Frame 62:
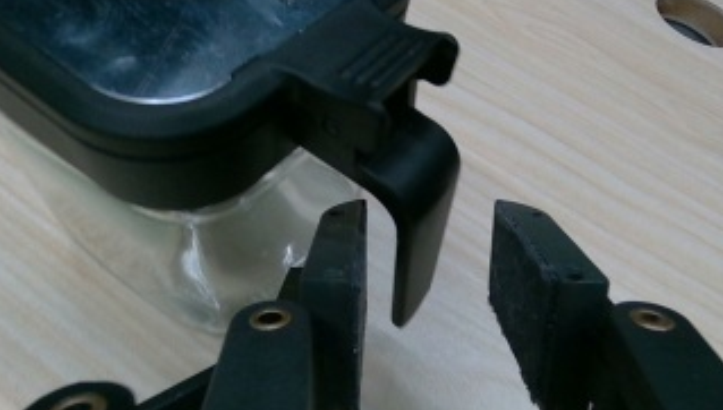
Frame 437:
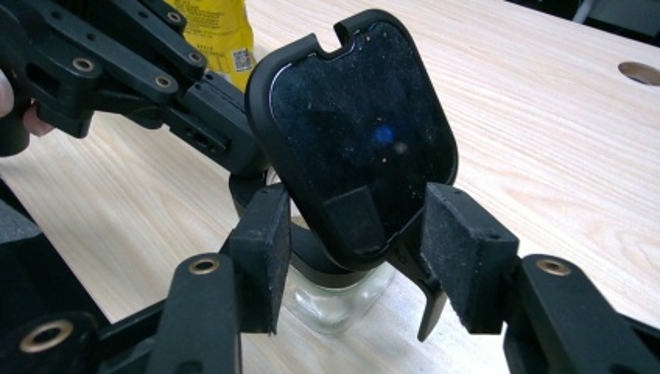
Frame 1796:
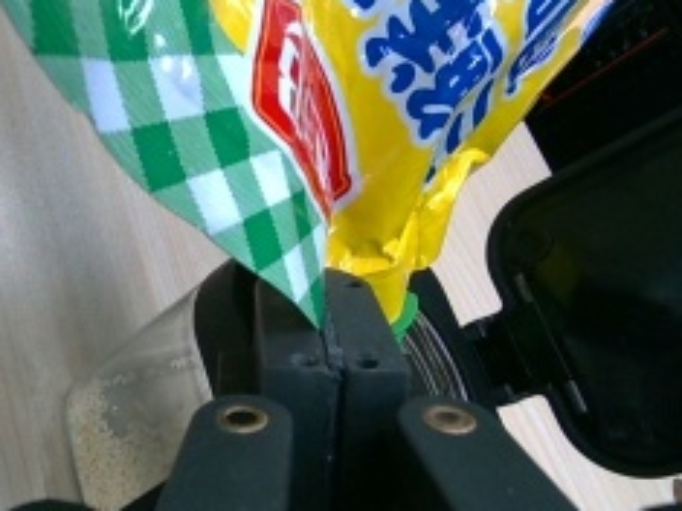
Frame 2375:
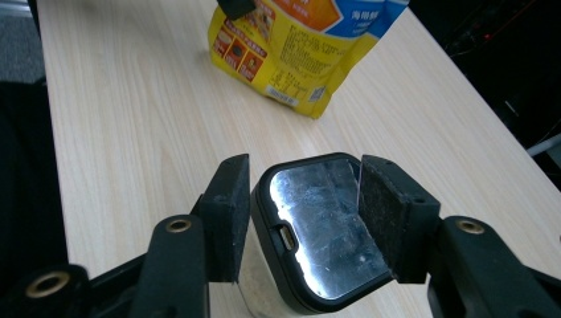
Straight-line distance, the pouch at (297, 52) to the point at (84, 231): 20.4 cm.
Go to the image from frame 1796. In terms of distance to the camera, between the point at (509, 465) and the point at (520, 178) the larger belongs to the point at (520, 178).
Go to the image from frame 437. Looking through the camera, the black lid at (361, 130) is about 12.0 cm away.
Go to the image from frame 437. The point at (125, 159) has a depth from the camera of 26.1 cm.
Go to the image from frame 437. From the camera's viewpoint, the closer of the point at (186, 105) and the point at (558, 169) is the point at (186, 105).
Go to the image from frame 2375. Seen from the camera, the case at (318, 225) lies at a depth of 14.9 cm.
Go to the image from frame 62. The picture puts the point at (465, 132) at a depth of 19.5 cm.
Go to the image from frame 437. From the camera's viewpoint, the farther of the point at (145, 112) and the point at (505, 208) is the point at (505, 208).
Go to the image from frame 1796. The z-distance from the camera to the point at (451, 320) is 16.8 cm.
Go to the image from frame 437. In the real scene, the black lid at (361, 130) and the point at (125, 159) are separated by 22.1 cm, point to point.
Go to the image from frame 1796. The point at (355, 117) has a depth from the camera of 9.2 cm.
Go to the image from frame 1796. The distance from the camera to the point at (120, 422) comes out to 14.2 cm.
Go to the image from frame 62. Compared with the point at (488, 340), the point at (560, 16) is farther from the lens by 10.2 cm.
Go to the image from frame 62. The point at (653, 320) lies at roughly 6.6 cm from the camera.
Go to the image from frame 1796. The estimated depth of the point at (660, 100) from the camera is 185.3 cm.
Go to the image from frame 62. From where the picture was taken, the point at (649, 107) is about 21.8 cm away.
